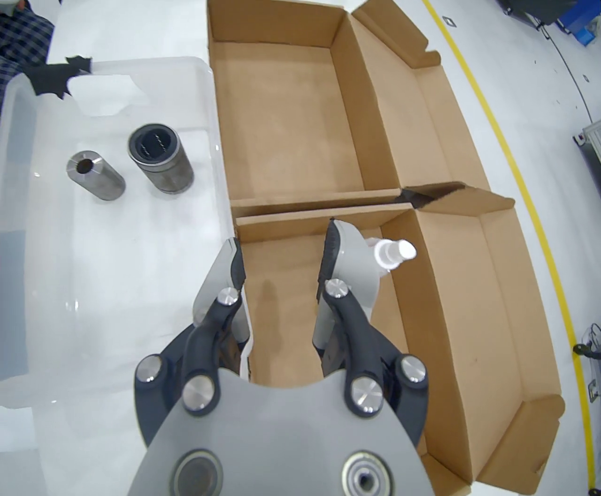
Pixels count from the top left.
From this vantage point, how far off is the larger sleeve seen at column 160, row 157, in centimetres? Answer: Estimated at 22.3 cm.
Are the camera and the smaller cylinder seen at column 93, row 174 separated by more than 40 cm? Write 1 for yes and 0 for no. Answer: 0
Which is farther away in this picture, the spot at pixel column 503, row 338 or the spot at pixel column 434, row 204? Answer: The spot at pixel column 503, row 338 lies farther out.
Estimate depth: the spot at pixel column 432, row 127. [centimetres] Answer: Around 41.6 cm.
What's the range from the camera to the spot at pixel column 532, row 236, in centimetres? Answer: About 126.9 cm from the camera.
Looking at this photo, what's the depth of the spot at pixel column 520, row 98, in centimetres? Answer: It's 163.5 cm away.
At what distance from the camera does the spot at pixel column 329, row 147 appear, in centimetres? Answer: About 34.3 cm.
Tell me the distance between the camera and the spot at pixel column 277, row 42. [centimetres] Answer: That's 36.9 cm.
